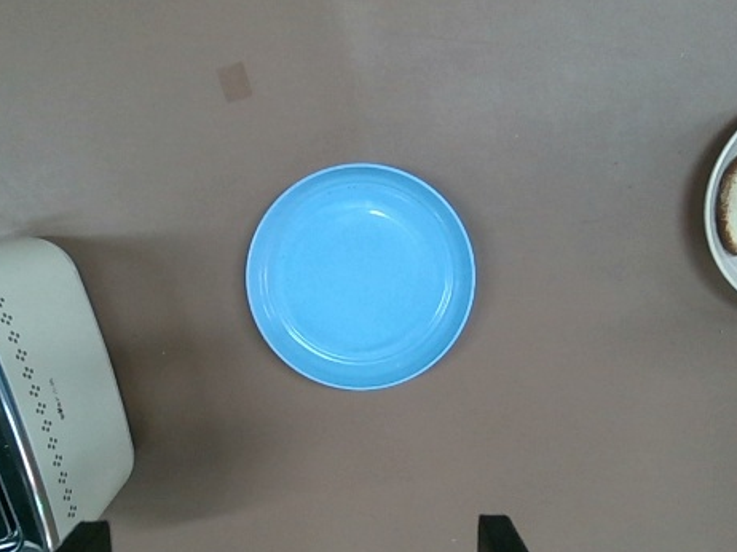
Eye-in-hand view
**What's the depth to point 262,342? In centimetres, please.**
Estimated at 56.3 cm.

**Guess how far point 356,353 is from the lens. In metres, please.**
Its depth is about 0.560 m.

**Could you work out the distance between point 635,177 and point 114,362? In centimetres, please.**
Close to 49.9 cm.

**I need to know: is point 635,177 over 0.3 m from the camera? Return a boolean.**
True

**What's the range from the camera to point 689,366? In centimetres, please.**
Close to 58.4 cm.

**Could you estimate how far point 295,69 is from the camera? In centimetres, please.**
53.2 cm.

